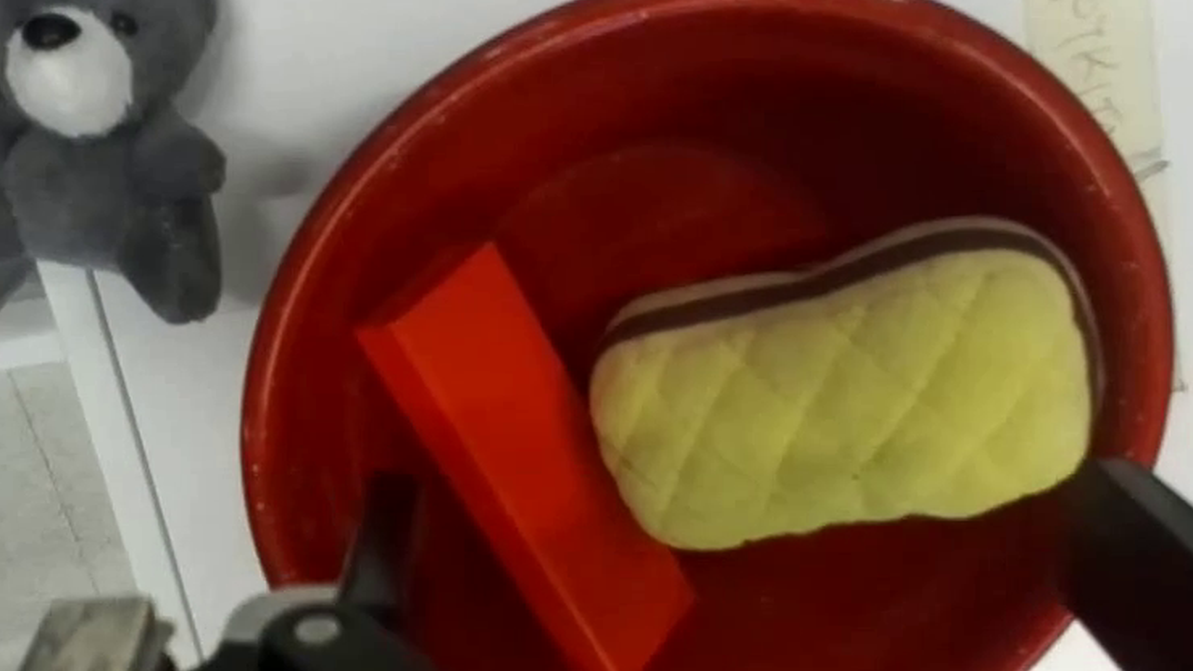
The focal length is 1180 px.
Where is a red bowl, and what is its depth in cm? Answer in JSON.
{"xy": [724, 120], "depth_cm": 22.5}
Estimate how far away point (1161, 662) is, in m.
0.138
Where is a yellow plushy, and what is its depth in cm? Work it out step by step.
Position in the image: (860, 389)
Opposite edges: (605, 459), (1092, 333)
Size in pixels = sqrt((1092 - 605)^2 + (459 - 333)^2) = 503 px
Physical size ≈ 8.4 cm
Depth = focal length * physical size / size in pixels = 1180 * 8.4 / 503 = 19.7 cm
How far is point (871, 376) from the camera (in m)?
0.195
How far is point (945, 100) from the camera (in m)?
0.195
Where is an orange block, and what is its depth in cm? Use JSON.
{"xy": [458, 345], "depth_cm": 21.4}
